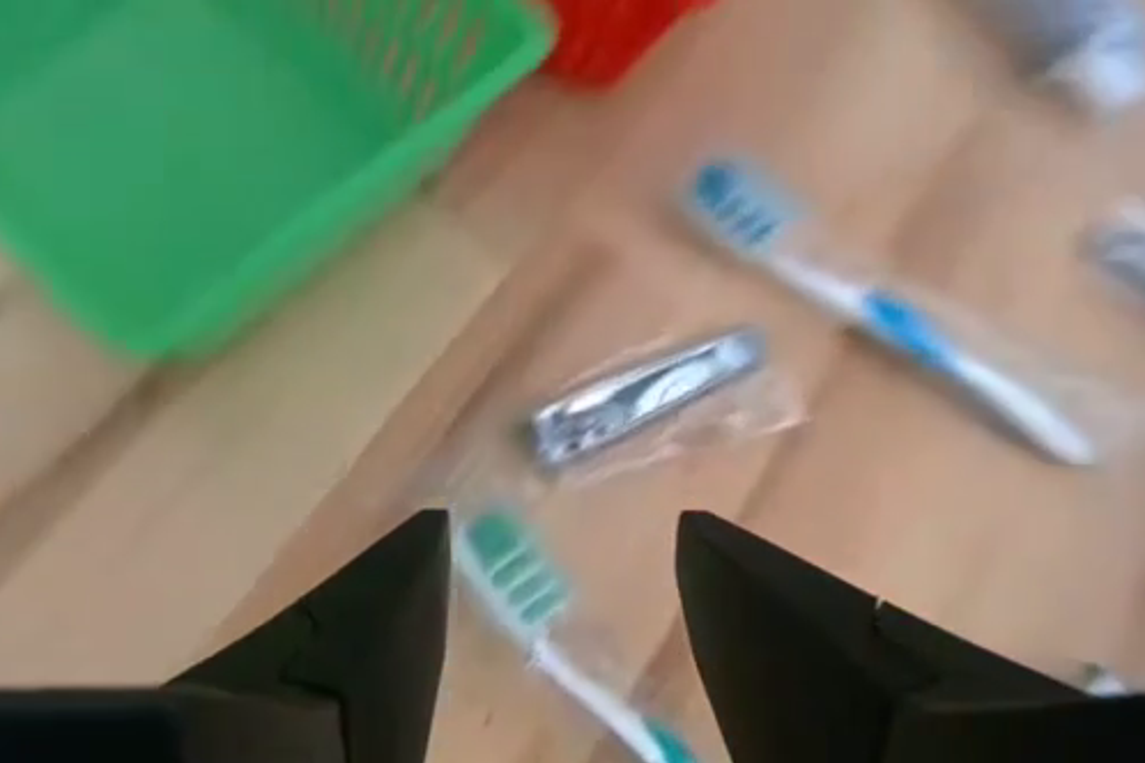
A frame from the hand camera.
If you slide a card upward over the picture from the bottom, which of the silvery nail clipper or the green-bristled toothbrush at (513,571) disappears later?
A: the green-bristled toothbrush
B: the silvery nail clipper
B
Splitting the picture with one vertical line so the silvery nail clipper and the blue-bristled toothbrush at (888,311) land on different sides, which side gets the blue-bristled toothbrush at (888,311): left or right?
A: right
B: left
A
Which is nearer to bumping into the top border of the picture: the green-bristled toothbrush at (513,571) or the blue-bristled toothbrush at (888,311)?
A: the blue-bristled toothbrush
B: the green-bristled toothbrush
A
